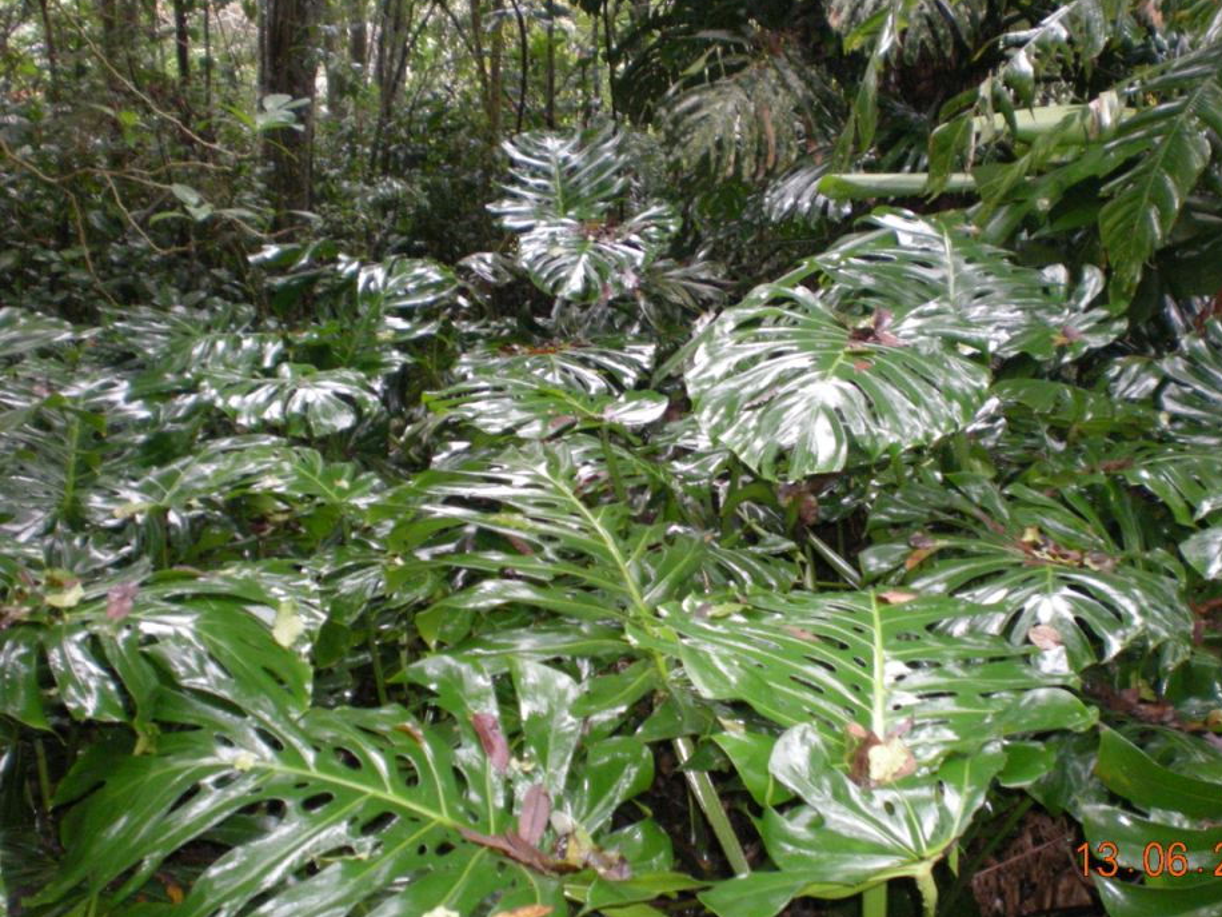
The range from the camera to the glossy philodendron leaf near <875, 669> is 5.0 ft.
